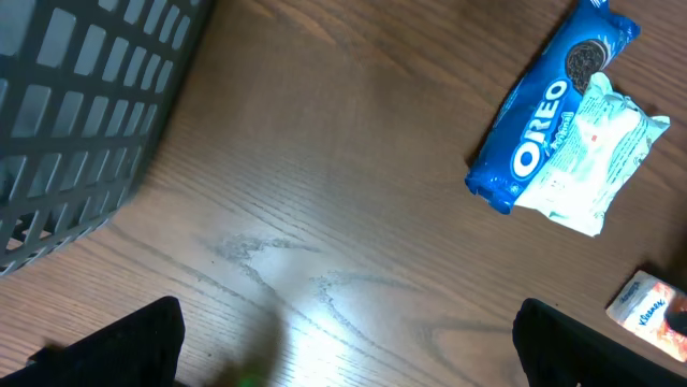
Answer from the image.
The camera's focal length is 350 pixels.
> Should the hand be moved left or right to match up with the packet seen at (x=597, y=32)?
right
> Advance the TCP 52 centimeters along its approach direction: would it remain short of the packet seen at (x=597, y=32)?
no
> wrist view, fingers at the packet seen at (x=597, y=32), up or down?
up
